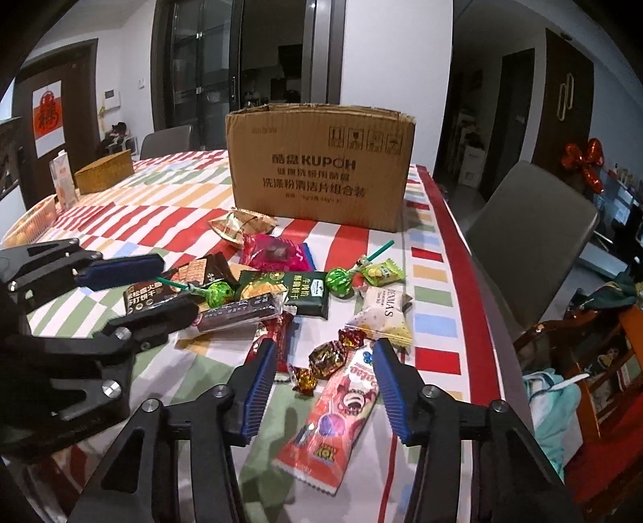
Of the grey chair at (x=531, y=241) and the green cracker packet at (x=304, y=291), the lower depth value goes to the green cracker packet.
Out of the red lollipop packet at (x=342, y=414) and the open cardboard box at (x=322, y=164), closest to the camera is the red lollipop packet.
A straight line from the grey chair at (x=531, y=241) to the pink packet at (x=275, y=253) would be sixty-three centimetres long.
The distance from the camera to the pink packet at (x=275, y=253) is twenty-four centimetres.
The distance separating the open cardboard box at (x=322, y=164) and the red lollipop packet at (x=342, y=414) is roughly twenty-six centimetres.
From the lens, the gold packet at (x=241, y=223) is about twenty-six centimetres away.
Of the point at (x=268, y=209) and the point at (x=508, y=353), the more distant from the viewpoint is the point at (x=268, y=209).
